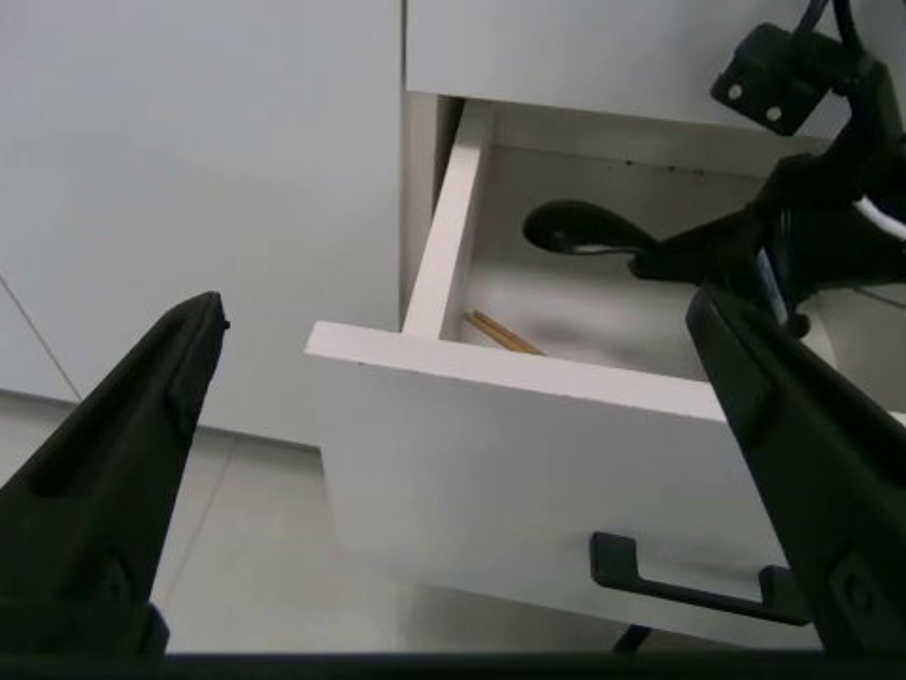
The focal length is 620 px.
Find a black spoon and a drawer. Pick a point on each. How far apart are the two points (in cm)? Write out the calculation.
Black spoon: pixel (572, 227), depth ≈ 35.8 cm
Drawer: pixel (501, 452), depth ≈ 24.1 cm
Offset across the image ≈ 12.5 cm
Depth offset = 35.8 − 24.1 = 11.7 cm
Straight-line distance = √(offset across the image² + depth offset²) = √(12.5² + 11.7²) = 17.1 cm
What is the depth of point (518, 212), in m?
0.527
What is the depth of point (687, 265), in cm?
34.4
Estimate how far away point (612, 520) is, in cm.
26.3
